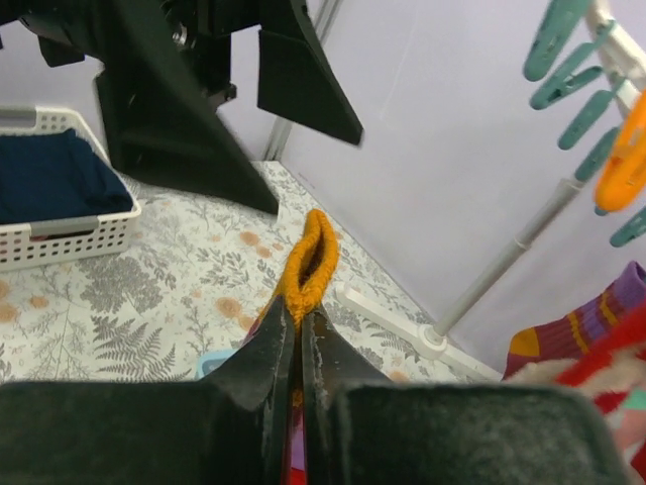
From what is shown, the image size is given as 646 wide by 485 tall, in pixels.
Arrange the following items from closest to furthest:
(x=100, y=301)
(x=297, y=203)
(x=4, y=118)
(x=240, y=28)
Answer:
1. (x=240, y=28)
2. (x=100, y=301)
3. (x=4, y=118)
4. (x=297, y=203)

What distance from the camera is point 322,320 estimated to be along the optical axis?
0.115 m

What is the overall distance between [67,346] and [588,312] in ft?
2.124

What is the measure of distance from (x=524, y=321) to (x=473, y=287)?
14.7 cm

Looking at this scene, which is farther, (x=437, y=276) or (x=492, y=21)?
(x=437, y=276)

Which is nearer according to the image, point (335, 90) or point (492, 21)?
point (335, 90)

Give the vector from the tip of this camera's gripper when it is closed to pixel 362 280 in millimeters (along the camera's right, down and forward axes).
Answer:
(85, 53, 703)

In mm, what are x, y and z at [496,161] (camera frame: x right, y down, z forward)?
(289, -136, 746)

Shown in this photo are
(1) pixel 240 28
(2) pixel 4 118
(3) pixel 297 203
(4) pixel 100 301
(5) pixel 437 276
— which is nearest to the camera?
(1) pixel 240 28

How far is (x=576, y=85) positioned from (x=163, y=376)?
52.7cm

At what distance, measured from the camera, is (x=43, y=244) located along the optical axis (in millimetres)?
540

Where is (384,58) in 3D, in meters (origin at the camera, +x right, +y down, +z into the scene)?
(0.118, -0.359, 0.859)

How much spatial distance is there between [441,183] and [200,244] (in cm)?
44.9

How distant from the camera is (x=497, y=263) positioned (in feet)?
2.126

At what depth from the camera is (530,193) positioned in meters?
0.716

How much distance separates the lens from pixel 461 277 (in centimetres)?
81.9

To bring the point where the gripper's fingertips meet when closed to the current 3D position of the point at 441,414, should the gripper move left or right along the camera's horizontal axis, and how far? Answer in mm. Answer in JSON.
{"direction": "right", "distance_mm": 17}

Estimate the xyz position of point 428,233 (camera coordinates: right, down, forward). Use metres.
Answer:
(0.202, -0.016, 0.852)

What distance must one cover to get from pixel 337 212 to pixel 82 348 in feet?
2.035

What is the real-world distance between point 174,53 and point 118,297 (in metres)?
0.484

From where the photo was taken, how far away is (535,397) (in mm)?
34

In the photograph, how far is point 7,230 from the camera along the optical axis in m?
0.490

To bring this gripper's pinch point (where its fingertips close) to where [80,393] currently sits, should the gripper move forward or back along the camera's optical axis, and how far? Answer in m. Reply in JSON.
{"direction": "back", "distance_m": 0.116}

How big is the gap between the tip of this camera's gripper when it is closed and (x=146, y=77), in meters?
0.120

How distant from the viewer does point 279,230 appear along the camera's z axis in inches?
33.87

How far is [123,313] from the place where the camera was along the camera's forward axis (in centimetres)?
56.6

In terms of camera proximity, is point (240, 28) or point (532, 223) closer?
point (240, 28)
